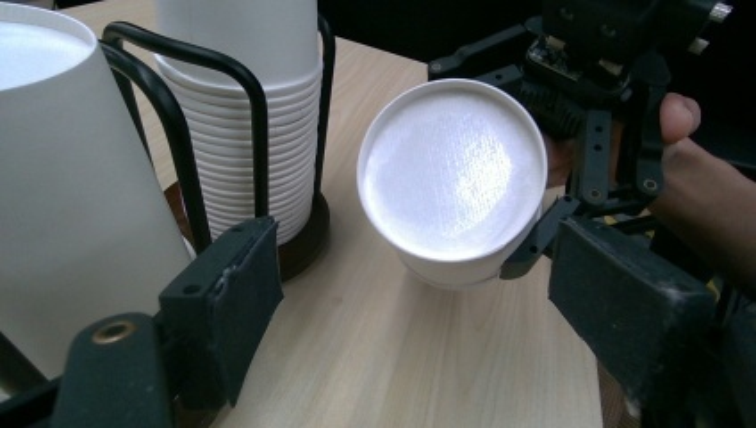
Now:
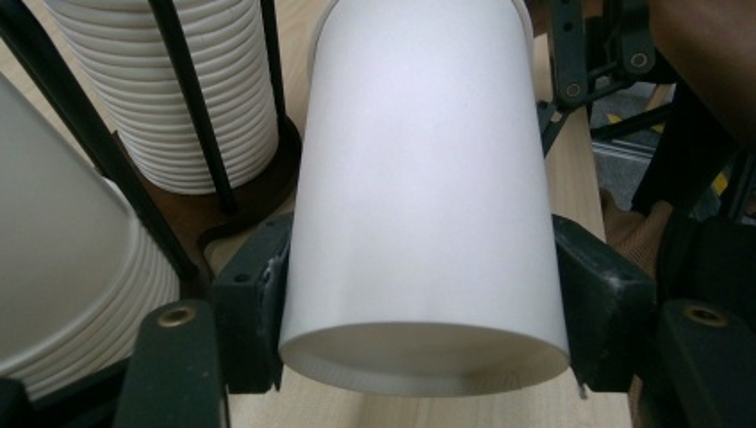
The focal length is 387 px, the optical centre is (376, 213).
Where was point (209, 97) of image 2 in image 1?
[271, 173]
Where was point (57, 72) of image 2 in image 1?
[189, 153]
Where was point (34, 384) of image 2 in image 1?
hidden
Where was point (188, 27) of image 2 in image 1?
[271, 121]
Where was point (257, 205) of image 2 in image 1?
[288, 266]
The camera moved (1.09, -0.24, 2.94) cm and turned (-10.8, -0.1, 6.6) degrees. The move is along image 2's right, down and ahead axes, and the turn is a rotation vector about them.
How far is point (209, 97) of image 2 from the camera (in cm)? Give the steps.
Match in image 1: (271, 173)
Lens distortion: small
Without the rotation = (271, 173) rotated by (10.8, 0.1, -6.6) degrees = (260, 110)
Parallax in x = 260 - 209 = 51 px
Pixels from centre = 260 - 376 = -116 px
Depth = (focal length * move right - pixels from centre * move ahead) / parallax = (387 * 1.09 - (-116) * 2.94) / 51 = (421.83 - (-341.04)) / 51 = 762.87 / 51 = 15.0 cm
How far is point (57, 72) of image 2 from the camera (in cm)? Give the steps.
Match in image 1: (189, 153)
Lens distortion: small
Without the rotation = (189, 153) rotated by (10.8, 0.1, -6.6) degrees = (172, 99)
Parallax in x = 172 - 57 = 115 px
Pixels from centre = 172 - 376 = -204 px
Depth = (focal length * move right - pixels from centre * move ahead) / parallax = (387 * 1.09 - (-204) * 2.94) / 115 = (421.83 - (-599.76)) / 115 = 1021.59 / 115 = 8.9 cm
